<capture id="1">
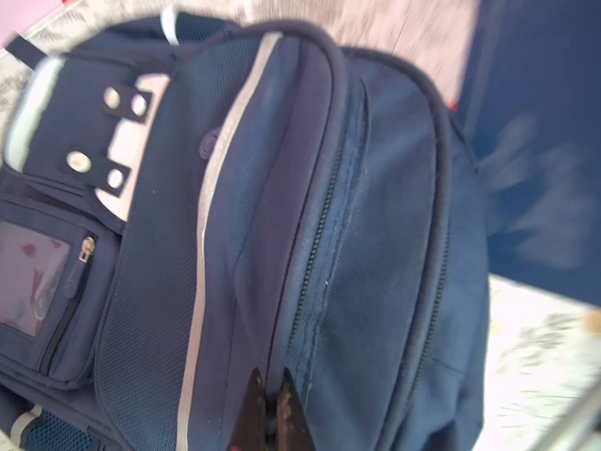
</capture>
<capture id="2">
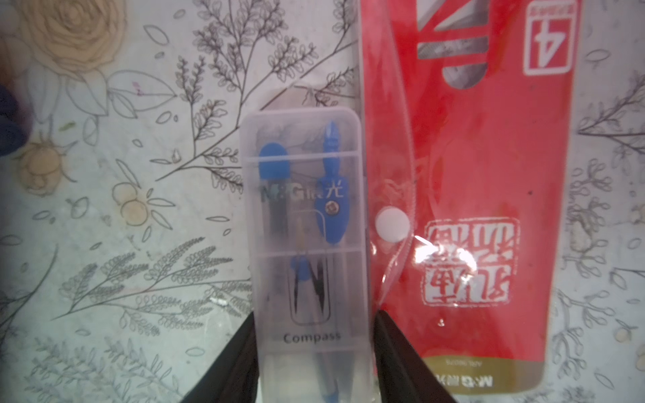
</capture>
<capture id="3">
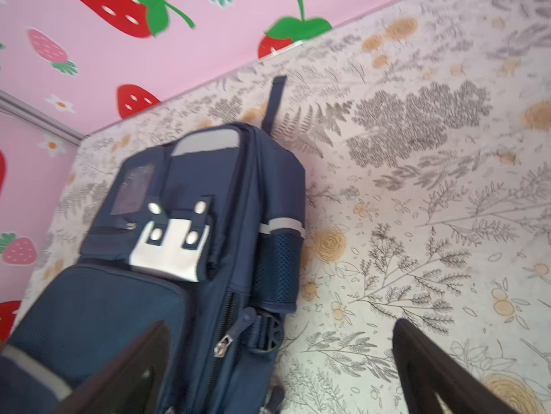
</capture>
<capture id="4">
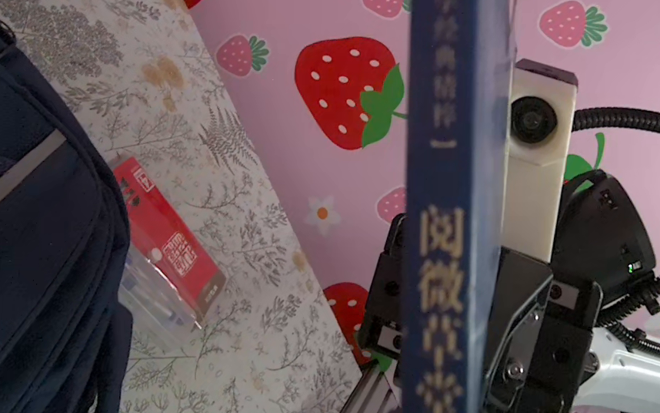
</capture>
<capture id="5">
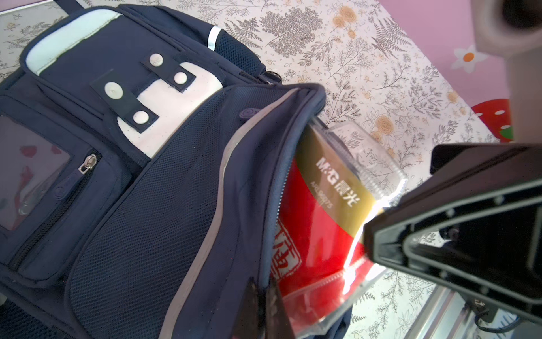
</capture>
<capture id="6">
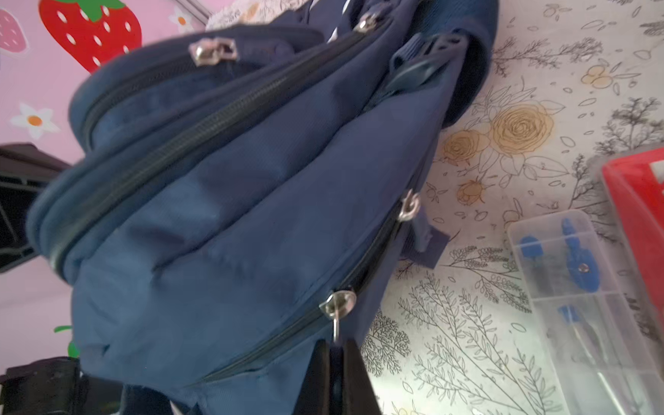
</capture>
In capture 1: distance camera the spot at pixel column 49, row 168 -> Around 20.9 cm.
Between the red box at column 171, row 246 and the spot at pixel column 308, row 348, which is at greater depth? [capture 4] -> The spot at pixel column 308, row 348.
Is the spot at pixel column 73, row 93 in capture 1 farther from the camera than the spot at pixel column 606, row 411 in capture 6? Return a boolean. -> True
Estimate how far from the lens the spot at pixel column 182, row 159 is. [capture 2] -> Around 9.1 cm.
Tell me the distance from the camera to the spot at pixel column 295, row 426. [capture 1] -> Around 6.8 cm.
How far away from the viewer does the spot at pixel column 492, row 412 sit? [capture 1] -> Around 27.2 cm.
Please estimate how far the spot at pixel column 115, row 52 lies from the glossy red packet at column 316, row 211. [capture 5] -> Around 26.9 cm.
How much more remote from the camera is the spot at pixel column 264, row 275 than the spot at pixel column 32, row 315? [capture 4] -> Around 37.2 cm.
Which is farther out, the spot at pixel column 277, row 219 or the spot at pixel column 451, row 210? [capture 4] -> The spot at pixel column 277, row 219.
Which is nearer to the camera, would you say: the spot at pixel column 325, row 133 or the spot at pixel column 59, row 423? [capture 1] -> The spot at pixel column 325, row 133.
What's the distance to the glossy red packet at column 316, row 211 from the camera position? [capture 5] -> Around 9.5 cm.
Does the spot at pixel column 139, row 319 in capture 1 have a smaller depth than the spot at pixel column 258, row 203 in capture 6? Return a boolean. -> False
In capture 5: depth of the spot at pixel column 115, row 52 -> Around 21.0 cm.
